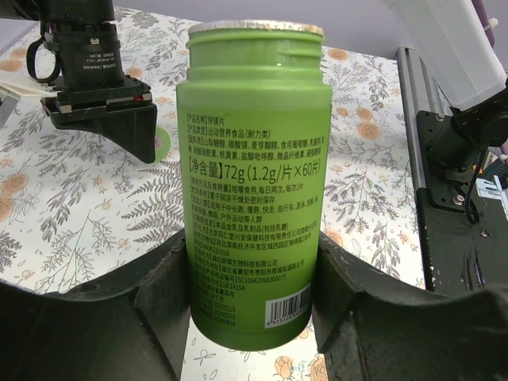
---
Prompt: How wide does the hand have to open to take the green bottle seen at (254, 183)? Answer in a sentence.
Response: In reality, the green bottle seen at (254, 183) is 4.5 cm wide.

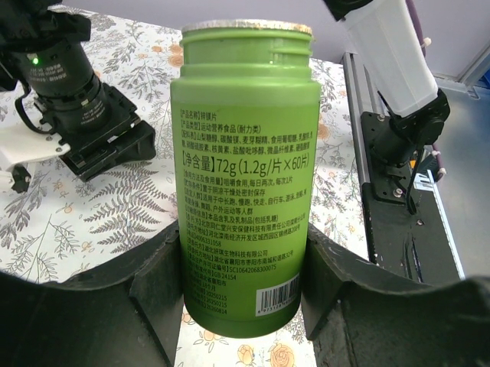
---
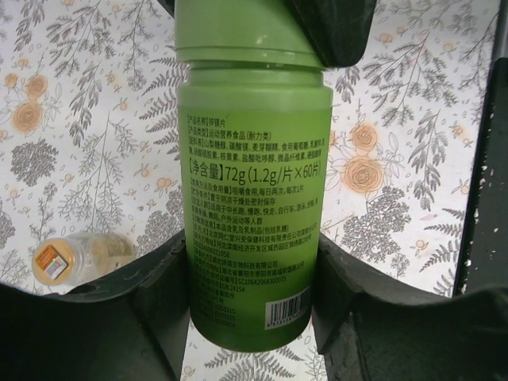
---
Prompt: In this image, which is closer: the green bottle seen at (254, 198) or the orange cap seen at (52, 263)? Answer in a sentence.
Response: Depth-wise, of the green bottle seen at (254, 198) and the orange cap seen at (52, 263), the nearer is the green bottle.

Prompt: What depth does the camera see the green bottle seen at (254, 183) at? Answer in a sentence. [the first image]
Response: The distance from the camera to the green bottle seen at (254, 183) is 8.6 cm.

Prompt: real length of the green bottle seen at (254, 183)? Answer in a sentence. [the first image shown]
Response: Judging from the image, the green bottle seen at (254, 183) is about 10.1 cm long.

